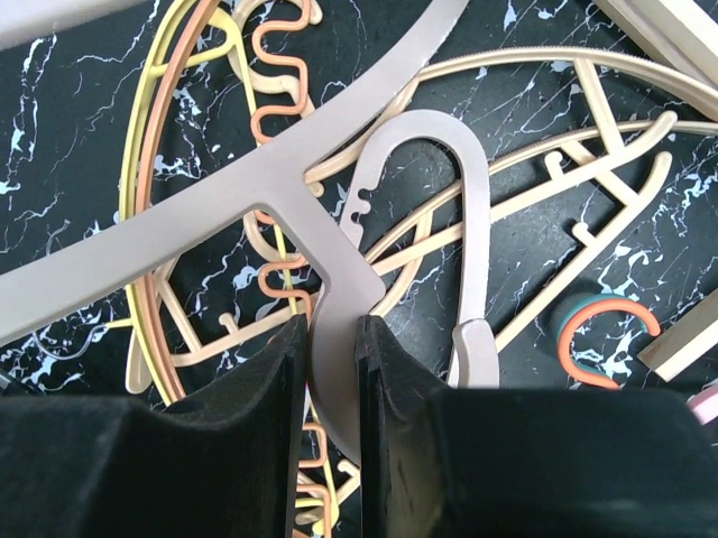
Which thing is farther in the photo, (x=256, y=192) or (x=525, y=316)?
(x=525, y=316)

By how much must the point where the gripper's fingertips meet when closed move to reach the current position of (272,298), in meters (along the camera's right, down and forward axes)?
(-0.056, 0.002, 0.171)

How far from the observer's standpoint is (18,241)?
0.335m

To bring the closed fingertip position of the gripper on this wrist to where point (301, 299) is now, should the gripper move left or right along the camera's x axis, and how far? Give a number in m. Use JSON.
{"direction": "left", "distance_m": 0.031}

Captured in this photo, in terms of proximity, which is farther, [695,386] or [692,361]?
[695,386]

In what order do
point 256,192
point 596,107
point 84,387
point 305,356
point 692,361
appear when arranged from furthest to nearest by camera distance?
point 84,387 → point 692,361 → point 596,107 → point 256,192 → point 305,356

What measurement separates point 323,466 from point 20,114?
33.4cm

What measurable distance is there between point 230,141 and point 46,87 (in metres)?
0.138

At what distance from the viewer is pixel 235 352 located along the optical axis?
0.334 m

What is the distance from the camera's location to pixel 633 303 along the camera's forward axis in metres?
0.255

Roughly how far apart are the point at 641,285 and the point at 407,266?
0.155m

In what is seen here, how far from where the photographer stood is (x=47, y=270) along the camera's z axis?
0.369 feet

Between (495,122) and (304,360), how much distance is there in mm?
234

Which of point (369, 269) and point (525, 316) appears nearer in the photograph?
point (369, 269)

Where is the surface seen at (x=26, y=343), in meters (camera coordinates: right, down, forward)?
(-0.271, 0.057, 0.354)

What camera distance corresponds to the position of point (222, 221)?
0.134 metres

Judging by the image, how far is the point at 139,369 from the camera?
1.057 ft

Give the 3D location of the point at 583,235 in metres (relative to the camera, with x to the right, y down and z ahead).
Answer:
(0.141, -0.023, 0.276)

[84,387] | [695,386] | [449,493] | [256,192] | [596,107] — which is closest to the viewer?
[449,493]

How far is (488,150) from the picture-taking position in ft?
0.925

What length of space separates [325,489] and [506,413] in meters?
0.325

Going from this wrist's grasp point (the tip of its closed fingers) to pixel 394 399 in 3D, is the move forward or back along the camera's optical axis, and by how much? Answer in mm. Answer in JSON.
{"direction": "back", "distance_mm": 74}

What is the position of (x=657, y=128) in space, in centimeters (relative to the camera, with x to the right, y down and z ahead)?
(16.4, -8.0, 24.0)

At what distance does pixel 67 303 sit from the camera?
112 mm

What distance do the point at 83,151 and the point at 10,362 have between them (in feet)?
0.625

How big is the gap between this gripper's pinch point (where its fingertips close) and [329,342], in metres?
0.011

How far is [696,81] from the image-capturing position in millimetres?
231
